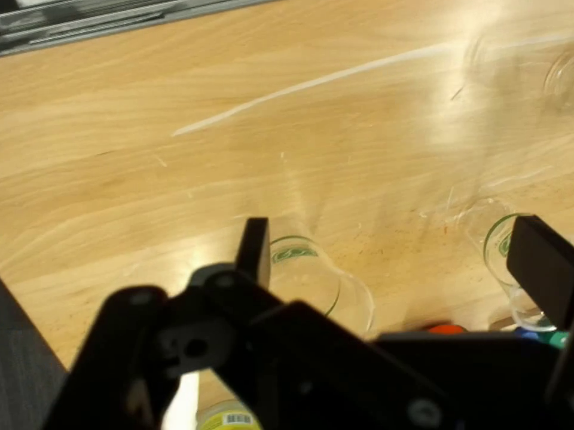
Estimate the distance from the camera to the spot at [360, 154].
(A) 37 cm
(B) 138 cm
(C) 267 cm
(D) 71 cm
A
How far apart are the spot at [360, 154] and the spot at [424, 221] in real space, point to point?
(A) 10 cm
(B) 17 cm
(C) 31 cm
A
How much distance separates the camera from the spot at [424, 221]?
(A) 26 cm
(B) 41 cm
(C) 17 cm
B
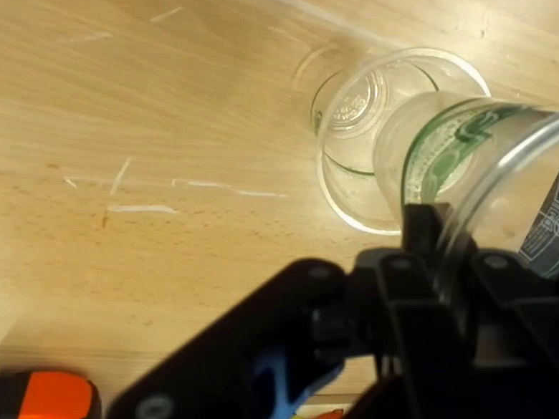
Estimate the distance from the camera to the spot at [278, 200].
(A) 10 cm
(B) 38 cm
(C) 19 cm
B
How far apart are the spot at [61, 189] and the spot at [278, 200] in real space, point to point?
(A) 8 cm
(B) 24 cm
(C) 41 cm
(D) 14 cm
D
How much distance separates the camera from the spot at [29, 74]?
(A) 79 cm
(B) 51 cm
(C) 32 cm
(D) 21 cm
C
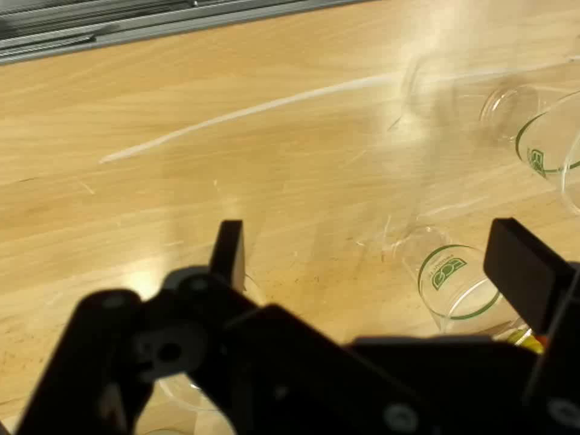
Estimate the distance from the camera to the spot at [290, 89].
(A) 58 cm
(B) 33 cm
B
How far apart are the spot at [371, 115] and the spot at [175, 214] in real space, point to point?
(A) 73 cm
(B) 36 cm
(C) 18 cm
C
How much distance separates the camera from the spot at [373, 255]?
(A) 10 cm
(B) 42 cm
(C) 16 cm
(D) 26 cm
B
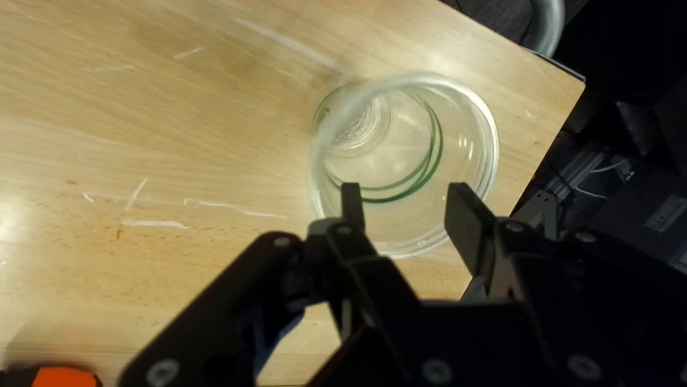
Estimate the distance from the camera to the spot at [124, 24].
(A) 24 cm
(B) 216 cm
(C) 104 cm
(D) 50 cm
A
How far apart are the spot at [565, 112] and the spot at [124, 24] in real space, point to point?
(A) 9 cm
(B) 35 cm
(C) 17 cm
B
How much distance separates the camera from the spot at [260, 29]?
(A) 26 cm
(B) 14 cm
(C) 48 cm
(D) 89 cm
A
